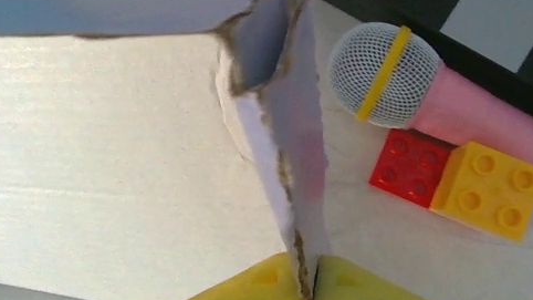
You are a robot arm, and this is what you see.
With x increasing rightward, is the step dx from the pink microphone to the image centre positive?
no
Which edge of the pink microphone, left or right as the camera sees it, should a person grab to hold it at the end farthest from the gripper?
right
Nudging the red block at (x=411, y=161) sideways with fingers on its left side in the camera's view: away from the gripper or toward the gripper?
away from the gripper
